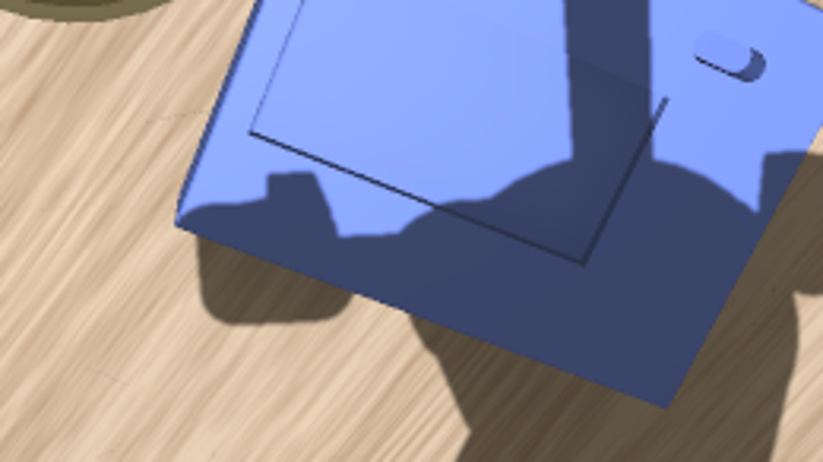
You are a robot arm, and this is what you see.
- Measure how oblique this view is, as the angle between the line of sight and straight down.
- 20°
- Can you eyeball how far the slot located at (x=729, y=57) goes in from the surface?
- 0.4 inches
